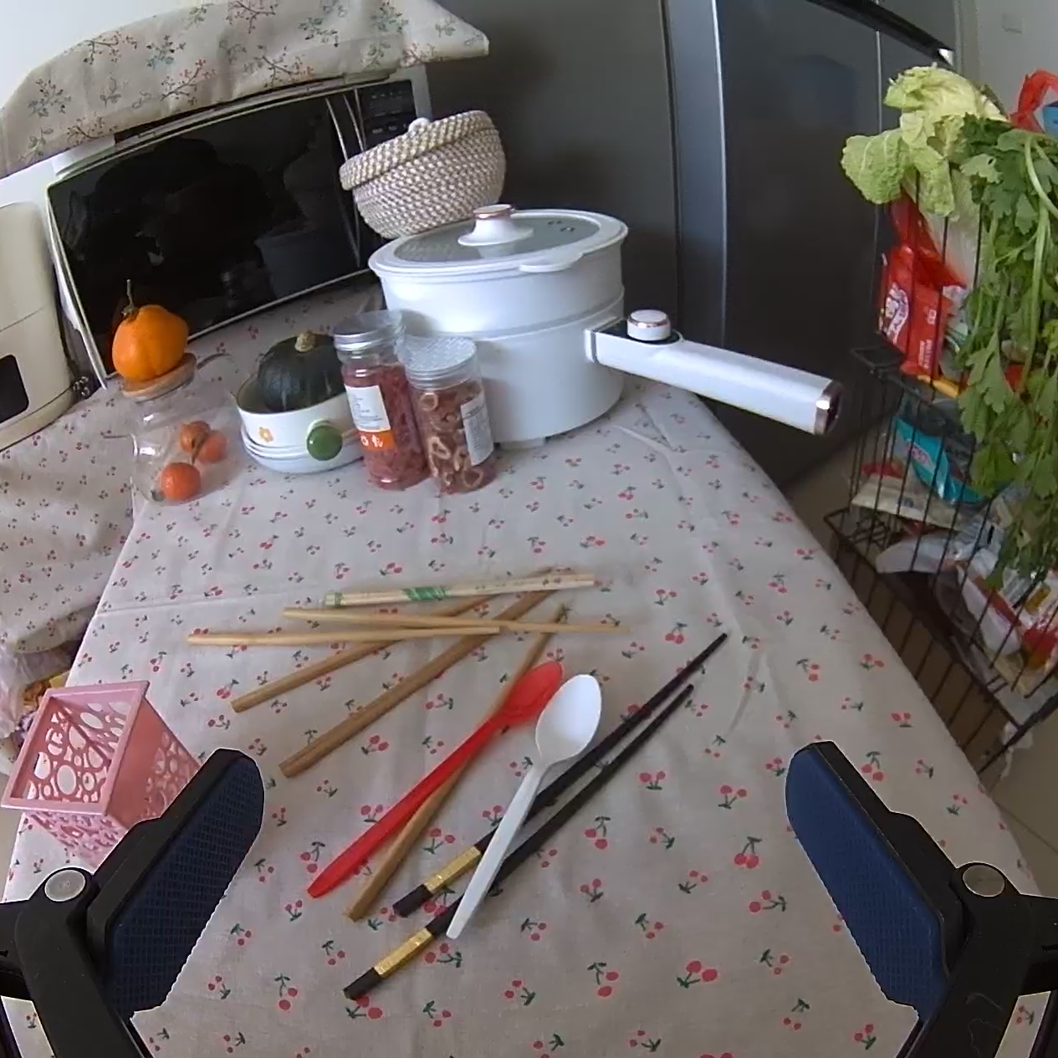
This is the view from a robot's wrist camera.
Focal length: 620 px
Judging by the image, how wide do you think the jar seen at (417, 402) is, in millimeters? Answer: About 56 mm, judging by the image.
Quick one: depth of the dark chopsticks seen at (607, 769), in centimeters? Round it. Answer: Its depth is about 31 cm.
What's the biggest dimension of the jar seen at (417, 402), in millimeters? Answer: It measures roughly 133 mm.
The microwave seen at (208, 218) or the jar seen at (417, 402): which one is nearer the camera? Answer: Should be the jar.
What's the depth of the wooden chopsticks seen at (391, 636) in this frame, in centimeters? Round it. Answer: 40 cm or so.
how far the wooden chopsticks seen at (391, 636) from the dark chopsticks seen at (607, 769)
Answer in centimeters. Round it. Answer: I get 17 cm.
